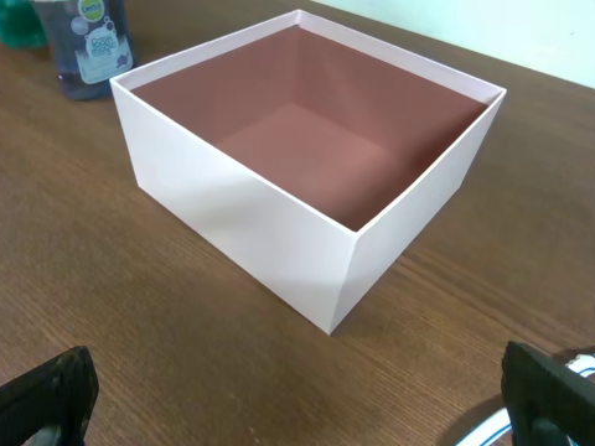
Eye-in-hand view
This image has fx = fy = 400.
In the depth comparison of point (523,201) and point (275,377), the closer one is point (275,377).
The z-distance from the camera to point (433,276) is 284 mm.
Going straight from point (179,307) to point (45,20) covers 295 mm.
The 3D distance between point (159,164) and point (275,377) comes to 163 mm.
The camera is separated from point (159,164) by 281 mm.
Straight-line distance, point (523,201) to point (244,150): 247 mm.
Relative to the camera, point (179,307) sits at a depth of 250 mm.
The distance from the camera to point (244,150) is 362 mm.
